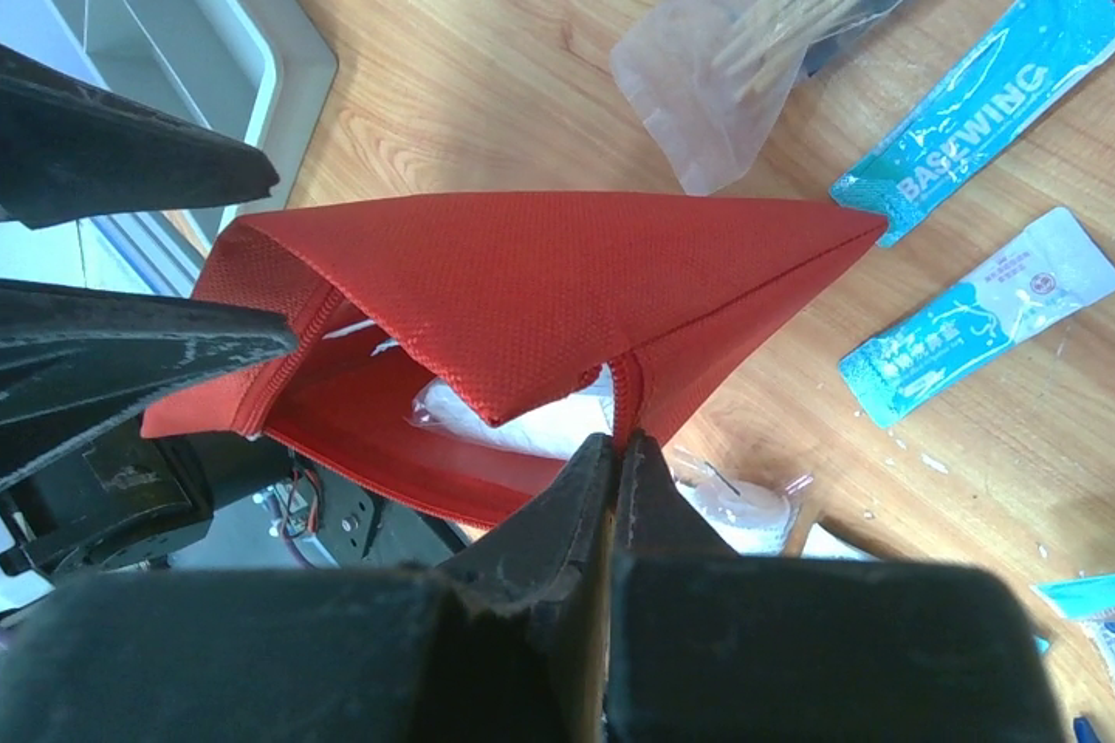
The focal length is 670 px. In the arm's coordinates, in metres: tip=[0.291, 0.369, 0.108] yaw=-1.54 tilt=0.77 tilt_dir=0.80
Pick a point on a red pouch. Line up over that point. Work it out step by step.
Red pouch: at (524, 287)
Spot straight below the gripper: (778, 342)
Offset right in the picture ≈ -0.005 m
Offset up in the picture ≈ 0.039 m
Picture right, in the arm's axes = (cos(yaw), sin(yaw)) = (cos(-1.54), sin(-1.54)) = (0.031, -1.000)
Picture up, in the arm's axes = (-sin(yaw), cos(yaw)) = (1.000, 0.031)
Move = offset right × picture right + offset up × picture up = -0.005 × (0.031, -1.000) + 0.039 × (1.000, 0.031) = (0.039, 0.006) m
Target = tip + move = (0.291, 0.369) + (0.039, 0.006) = (0.330, 0.375) m
Distance to move = √(0.039² + 0.006²) = 0.039 m
Lined up before the move (within 0.02 m)? 0.039 ≥ 0.02, so no
